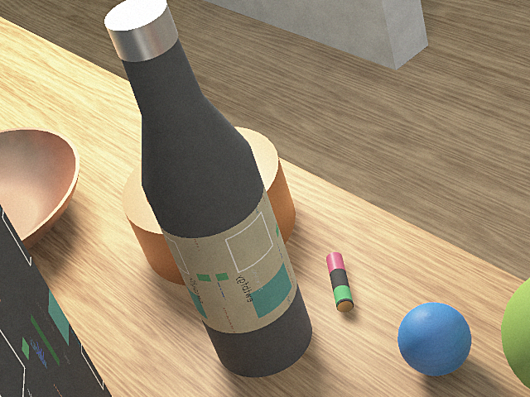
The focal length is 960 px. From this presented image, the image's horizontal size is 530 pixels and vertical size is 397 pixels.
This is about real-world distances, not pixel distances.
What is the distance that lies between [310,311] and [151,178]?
0.526 feet

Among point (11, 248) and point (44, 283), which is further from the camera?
point (44, 283)

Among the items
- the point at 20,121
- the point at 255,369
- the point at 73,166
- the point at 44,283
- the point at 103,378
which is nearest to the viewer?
the point at 44,283

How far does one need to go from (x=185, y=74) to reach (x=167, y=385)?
211mm

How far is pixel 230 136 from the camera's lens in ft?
1.582

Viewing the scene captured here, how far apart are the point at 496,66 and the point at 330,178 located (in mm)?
456

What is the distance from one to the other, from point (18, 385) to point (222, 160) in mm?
143

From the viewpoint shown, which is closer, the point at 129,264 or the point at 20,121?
the point at 129,264

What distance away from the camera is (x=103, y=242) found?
2.281 feet

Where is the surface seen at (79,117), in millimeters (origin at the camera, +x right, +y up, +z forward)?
(-161, 71, 834)

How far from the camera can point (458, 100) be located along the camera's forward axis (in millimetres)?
1998

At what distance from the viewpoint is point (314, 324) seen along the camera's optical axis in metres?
0.584

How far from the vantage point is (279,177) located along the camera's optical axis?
631 millimetres

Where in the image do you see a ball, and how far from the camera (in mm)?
(434, 338), 507 mm

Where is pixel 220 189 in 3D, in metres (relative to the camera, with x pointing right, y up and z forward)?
(-0.022, 0.004, 0.477)

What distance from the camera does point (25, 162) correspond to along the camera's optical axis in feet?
2.540

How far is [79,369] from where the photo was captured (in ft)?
1.748

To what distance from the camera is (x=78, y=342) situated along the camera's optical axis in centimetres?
54.5
